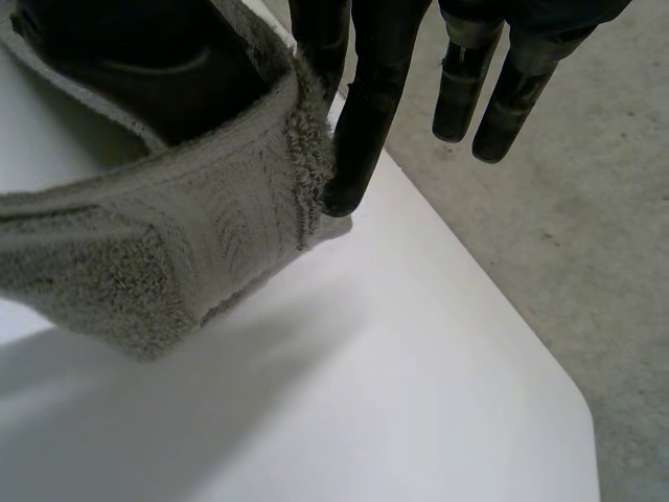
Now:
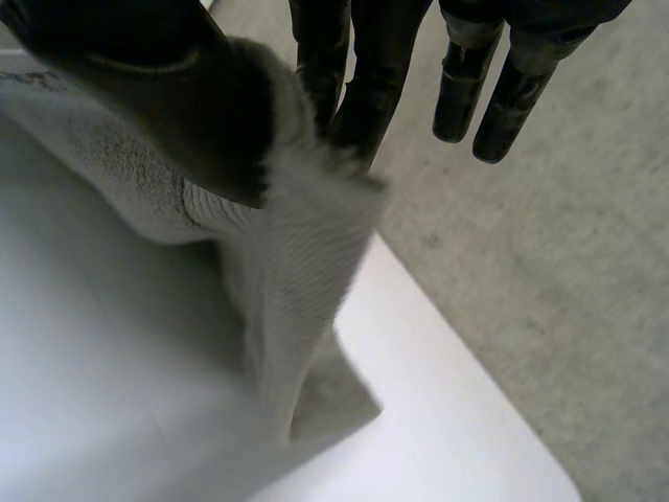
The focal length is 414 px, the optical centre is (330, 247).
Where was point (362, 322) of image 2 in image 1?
[377, 237]
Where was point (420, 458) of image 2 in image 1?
[444, 371]
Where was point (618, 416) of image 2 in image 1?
[629, 325]
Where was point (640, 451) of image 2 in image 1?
[648, 356]
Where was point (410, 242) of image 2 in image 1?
[418, 154]
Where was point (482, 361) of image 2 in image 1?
[493, 276]
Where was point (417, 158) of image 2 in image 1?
[428, 59]
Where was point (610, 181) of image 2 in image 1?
[647, 77]
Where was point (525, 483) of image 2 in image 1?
[538, 391]
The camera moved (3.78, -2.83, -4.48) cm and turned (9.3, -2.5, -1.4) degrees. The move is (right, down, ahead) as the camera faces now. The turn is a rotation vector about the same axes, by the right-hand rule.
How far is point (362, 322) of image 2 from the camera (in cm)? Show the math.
Same point in image 1: (377, 237)
Lens distortion: small
Without the rotation = (377, 237) rotated by (-9.3, 2.5, 1.4) degrees = (395, 306)
Shift in x = 395 − 362 = 33 px
Pixels from centre = 395 − 330 = 65 px
Depth = (focal length × move right − pixels from centre × move ahead) ÷ shift = (414 × 3.78 − 65 × (-4.48)) ÷ 33 = (1564.92 − (-291.2)) ÷ 33 = 1856.12 ÷ 33 = 56.2 cm
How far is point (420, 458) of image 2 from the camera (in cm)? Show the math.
Same point in image 1: (444, 371)
Lens distortion: small
Without the rotation = (444, 371) rotated by (-9.3, 2.5, 1.4) degrees = (468, 454)
Shift in x = 468 − 420 = 48 px
Pixels from centre = 468 − 330 = 138 px
Depth = (focal length × move right − pixels from centre × move ahead) ÷ shift = (414 × 3.78 − 138 × (-4.48)) ÷ 48 = (1564.92 − (-618.24)) ÷ 48 = 2183.16 ÷ 48 = 45.5 cm
